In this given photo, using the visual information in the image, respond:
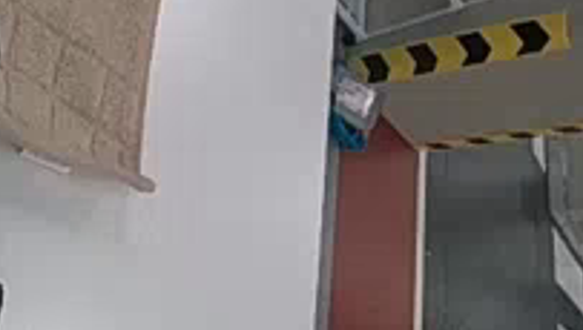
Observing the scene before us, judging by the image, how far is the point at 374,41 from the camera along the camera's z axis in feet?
8.284

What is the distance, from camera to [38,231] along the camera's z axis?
0.922 ft

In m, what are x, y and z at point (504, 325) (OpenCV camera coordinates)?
(1.438, 1.104, 4.418)

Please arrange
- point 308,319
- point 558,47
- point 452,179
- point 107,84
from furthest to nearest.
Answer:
point 452,179
point 558,47
point 308,319
point 107,84

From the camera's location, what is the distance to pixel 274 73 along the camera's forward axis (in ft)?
1.578

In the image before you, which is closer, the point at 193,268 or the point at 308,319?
the point at 193,268

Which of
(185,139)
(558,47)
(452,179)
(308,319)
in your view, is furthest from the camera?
(452,179)

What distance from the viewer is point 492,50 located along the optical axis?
7.530ft

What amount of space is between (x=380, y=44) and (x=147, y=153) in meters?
2.244

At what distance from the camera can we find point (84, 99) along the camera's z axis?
31.4 cm

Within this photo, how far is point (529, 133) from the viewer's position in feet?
9.399

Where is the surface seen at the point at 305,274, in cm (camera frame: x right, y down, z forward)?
(1.0, 8.5, 48.9)

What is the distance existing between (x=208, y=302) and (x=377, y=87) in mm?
2314

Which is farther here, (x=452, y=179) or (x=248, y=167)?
(x=452, y=179)

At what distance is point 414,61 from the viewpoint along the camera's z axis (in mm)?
2441

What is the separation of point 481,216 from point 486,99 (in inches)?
68.45

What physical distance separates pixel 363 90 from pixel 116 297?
2096mm

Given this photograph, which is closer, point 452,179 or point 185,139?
point 185,139

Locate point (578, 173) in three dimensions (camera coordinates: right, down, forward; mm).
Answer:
(2879, 88, 6620)

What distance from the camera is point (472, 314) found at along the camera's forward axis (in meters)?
3.798

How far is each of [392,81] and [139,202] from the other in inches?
91.03

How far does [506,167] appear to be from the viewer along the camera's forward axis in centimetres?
496.0

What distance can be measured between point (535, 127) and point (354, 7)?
3.201 ft
